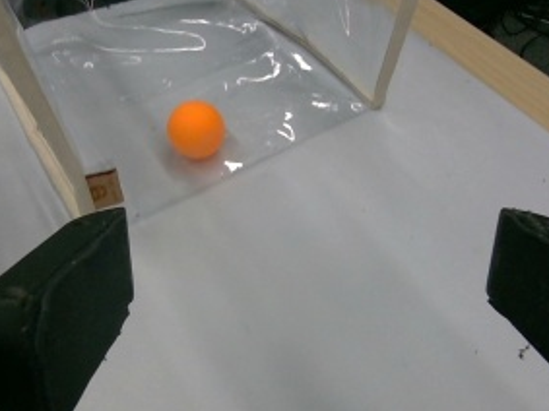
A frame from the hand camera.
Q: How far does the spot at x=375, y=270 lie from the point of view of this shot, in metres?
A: 0.270 m.
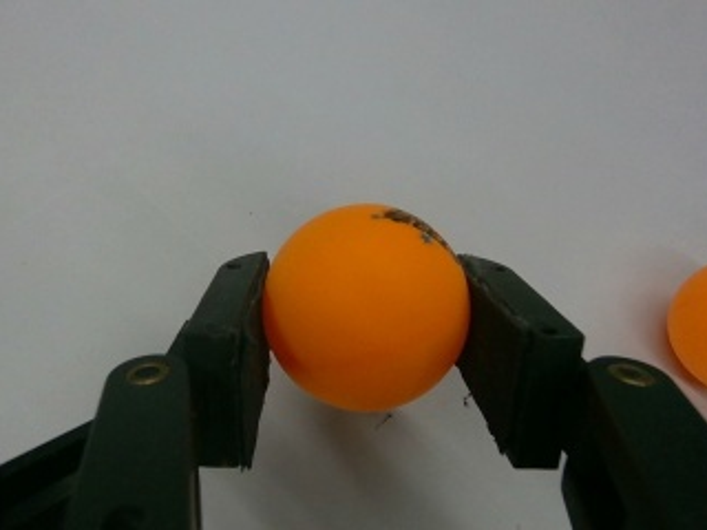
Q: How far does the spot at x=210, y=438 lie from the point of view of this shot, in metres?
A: 0.066 m.
